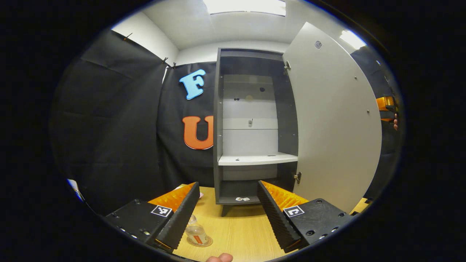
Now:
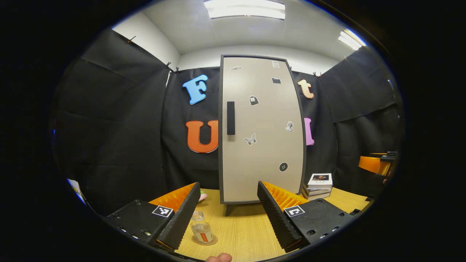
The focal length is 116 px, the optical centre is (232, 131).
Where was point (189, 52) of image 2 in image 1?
[188, 47]
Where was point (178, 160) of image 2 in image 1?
[174, 157]
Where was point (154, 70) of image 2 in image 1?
[151, 66]
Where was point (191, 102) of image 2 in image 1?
[188, 97]
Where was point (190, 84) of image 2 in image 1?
[188, 79]
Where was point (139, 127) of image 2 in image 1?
[135, 124]
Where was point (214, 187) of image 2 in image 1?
[209, 185]
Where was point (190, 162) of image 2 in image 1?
[187, 159]
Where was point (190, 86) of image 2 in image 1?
[187, 81]
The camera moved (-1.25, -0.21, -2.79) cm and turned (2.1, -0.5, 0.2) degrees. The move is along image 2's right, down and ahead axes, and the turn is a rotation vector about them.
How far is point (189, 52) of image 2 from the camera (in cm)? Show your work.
In image 1: (188, 47)
Lens distortion: too large to triangulate
Estimated depth: about 155.9 cm
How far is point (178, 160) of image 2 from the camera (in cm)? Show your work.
In image 1: (174, 157)
Lens distortion: too large to triangulate
Estimated depth: about 86.6 cm
